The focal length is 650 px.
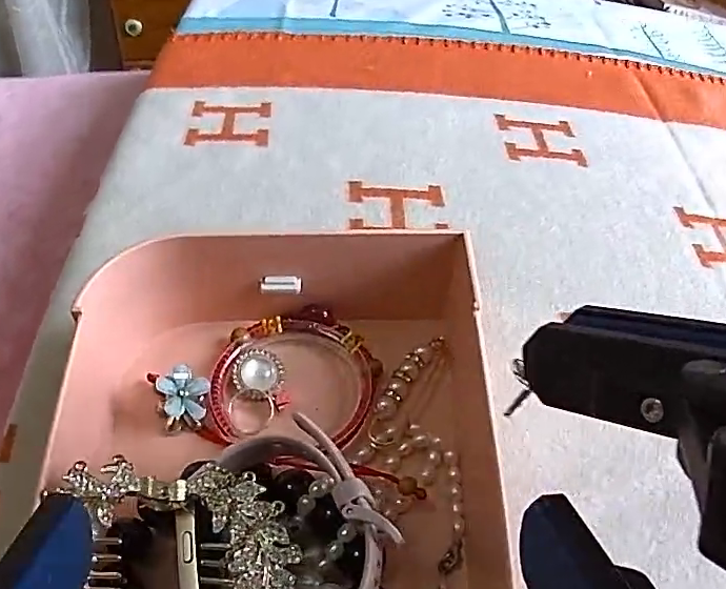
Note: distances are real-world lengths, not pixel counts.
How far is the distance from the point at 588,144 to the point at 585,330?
0.25m

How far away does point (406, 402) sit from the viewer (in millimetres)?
228

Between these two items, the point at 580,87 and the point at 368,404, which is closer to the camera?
the point at 368,404

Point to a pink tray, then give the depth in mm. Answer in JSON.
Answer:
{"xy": [462, 296], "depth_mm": 221}

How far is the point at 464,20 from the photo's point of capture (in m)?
0.45

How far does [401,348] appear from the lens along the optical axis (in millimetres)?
244

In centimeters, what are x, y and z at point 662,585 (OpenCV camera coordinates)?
(10.5, 9.6, 18.8)

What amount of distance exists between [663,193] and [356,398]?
213 mm

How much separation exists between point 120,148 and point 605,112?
288 mm

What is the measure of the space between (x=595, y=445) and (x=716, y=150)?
0.24 meters

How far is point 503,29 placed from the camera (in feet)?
1.46

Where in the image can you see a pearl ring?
(256, 374)

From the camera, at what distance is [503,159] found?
33.3 centimetres

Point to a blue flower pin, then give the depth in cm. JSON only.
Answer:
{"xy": [182, 392], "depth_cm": 21.3}

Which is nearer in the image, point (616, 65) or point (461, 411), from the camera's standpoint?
point (461, 411)

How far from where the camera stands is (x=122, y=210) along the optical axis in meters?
0.30

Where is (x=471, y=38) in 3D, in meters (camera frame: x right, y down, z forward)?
(0.079, -0.179, 0.425)

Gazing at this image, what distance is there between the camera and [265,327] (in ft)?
0.80

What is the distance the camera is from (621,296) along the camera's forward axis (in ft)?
0.90

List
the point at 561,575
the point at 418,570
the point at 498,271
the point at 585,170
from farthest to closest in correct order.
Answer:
the point at 585,170 → the point at 498,271 → the point at 418,570 → the point at 561,575
